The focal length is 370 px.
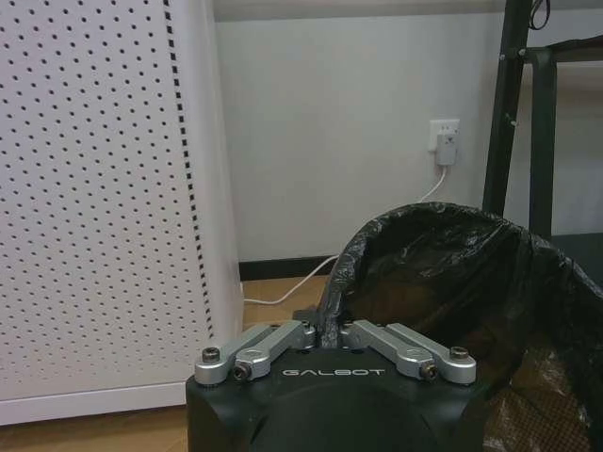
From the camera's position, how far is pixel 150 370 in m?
0.546

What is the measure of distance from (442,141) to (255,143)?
0.502m

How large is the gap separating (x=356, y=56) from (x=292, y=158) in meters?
0.304

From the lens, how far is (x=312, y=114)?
3.194ft

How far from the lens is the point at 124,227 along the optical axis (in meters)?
0.476

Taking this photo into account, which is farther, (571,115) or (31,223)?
(571,115)

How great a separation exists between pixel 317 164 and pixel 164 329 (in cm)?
63.5

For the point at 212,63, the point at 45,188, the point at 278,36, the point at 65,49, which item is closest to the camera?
the point at 65,49

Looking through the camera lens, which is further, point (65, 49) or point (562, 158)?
point (562, 158)

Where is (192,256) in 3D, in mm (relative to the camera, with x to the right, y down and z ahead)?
(-148, 32, 498)

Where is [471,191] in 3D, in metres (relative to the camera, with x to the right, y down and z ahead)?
(0.494, -0.121, 1.085)

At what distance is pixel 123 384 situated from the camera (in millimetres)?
549

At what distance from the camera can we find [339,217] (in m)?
1.076

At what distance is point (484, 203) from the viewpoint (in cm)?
98.1

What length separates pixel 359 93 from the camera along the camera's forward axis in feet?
3.170

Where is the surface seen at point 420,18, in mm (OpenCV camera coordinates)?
(295, -537, 920)

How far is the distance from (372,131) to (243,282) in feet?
1.843

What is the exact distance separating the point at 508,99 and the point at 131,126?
0.845 m

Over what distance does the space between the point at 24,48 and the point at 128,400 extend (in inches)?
19.03

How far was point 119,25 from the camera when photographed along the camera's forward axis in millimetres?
403

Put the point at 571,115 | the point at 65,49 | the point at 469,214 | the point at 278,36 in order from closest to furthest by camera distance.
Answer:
the point at 469,214 → the point at 65,49 → the point at 278,36 → the point at 571,115

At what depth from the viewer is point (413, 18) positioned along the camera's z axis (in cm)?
91.9

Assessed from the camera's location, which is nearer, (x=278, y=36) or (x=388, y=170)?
(x=278, y=36)
